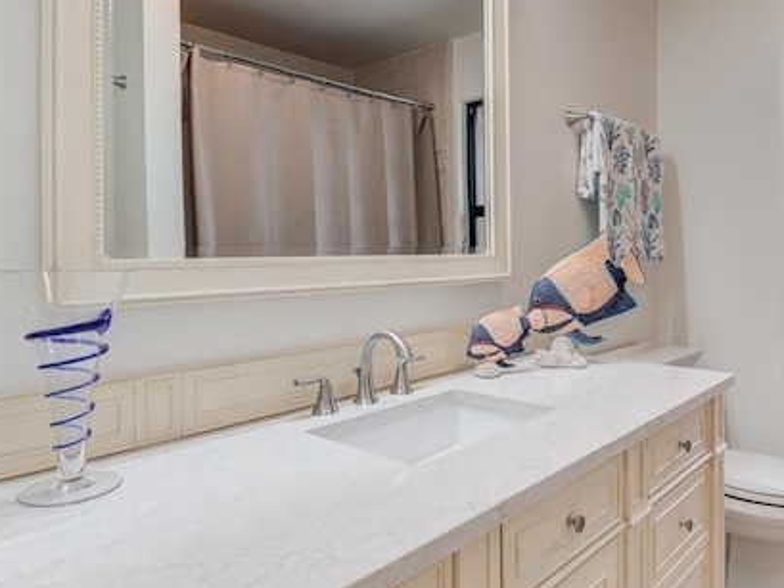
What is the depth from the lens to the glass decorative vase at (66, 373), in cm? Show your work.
Opposite edges: (76, 269), (69, 505)
Actual span across the view ≈ 33.7 cm
Span in pixels = √((76 - 69)² + (505 - 269)²) = 236 px
Focal length ≈ 590 px
Distance from the camera = focal length · actual span / span in pixels = 590 · 33.7 / 236 = 84.2 cm
